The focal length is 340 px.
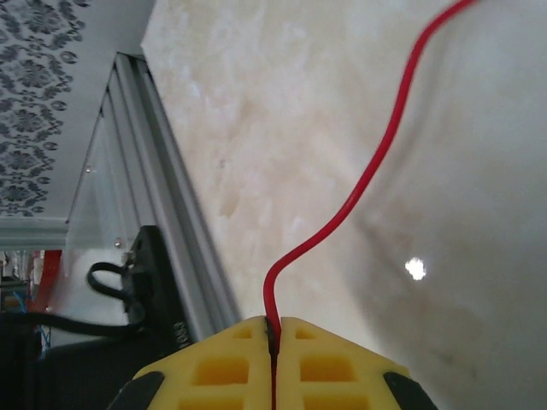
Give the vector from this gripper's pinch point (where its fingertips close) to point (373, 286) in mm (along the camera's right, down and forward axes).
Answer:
(31, -11, 13)

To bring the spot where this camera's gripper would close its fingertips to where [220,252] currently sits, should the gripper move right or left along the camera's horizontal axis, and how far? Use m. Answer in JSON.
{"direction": "left", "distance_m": 0.028}

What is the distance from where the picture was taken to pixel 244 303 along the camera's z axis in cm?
15.6

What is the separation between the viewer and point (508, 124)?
0.264 feet

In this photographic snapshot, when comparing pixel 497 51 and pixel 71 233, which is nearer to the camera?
pixel 497 51

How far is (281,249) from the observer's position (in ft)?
0.46

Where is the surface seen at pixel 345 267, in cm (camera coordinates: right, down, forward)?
(2.5, 2.0, 11.5)

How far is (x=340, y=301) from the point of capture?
11.5cm

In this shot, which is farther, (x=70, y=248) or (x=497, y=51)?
(x=70, y=248)

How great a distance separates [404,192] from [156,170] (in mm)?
209

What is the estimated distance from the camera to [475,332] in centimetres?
8.3

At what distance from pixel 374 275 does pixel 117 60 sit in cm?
35.8

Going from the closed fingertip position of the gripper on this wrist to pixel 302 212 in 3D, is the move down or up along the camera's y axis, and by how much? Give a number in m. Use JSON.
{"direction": "up", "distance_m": 0.034}

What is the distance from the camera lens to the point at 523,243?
0.08 m

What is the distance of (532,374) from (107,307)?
33.7cm

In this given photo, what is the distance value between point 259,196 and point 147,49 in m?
0.20

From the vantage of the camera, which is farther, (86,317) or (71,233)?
(71,233)

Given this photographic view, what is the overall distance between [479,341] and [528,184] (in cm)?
4.0

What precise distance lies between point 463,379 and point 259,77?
0.457 feet

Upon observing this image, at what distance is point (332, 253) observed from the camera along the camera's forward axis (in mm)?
119

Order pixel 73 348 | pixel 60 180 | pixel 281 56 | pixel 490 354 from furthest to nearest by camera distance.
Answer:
pixel 60 180 > pixel 73 348 > pixel 281 56 > pixel 490 354

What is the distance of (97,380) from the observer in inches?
6.31

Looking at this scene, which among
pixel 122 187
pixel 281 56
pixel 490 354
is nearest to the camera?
pixel 490 354

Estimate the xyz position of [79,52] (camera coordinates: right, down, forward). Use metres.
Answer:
(-0.196, -0.157, 0.335)

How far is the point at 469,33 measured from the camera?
3.47 inches

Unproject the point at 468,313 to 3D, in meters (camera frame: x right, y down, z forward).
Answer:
(0.050, 0.027, 0.085)

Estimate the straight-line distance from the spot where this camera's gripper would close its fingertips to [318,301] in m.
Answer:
0.03
